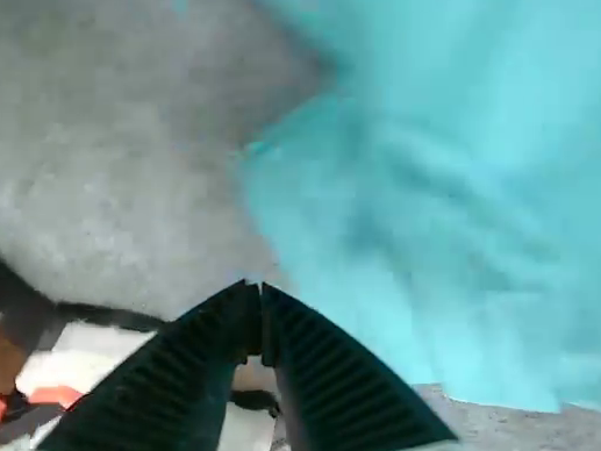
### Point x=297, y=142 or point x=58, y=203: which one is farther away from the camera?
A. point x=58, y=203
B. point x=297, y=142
A

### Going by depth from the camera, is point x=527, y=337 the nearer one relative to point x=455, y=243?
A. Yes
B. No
B

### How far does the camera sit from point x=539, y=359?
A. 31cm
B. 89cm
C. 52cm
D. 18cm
D

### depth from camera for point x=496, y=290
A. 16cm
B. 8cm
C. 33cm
A

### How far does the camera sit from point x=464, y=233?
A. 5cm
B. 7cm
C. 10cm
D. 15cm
D

